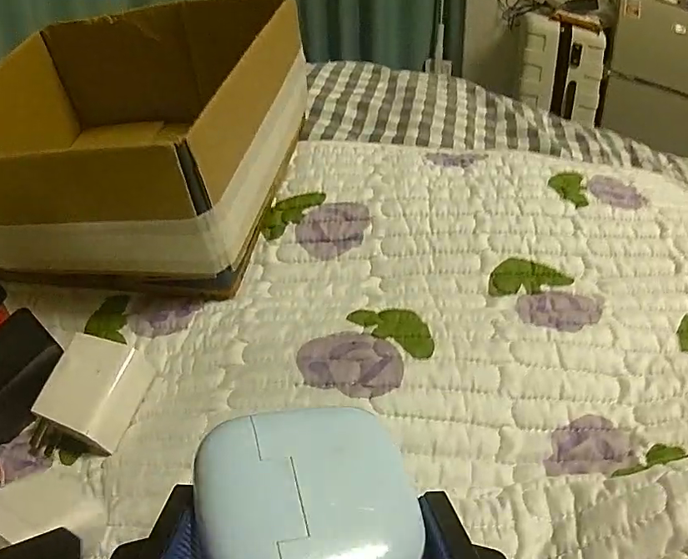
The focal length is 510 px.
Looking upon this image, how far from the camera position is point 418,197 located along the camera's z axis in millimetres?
320

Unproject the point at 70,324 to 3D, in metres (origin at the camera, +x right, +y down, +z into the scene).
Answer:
(-0.159, 0.022, 0.270)

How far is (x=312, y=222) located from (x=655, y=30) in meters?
1.56

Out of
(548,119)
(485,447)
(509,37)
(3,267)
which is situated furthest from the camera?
(509,37)

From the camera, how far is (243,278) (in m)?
0.28

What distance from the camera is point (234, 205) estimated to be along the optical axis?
9.88 inches

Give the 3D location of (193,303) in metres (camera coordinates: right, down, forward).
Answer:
(-0.082, 0.012, 0.275)

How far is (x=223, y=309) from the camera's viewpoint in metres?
0.27

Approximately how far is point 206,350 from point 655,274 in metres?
0.25

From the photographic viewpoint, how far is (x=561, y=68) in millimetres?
1418

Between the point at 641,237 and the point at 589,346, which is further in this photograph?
the point at 641,237

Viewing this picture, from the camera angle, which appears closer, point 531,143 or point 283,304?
point 283,304

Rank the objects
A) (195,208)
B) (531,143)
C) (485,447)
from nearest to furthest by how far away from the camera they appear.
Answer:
1. (485,447)
2. (195,208)
3. (531,143)

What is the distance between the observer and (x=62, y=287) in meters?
0.29

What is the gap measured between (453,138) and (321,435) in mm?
323

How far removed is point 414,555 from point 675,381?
0.18 meters

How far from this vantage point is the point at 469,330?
0.24 meters

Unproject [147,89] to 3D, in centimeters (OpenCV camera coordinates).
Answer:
(-15.2, -15.6, 37.0)

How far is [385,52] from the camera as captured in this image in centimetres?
202.1

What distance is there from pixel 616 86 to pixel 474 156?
55.43 inches

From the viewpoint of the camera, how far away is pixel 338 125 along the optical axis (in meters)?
0.39

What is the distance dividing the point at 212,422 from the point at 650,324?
220mm

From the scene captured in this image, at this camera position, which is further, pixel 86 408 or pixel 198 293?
pixel 198 293
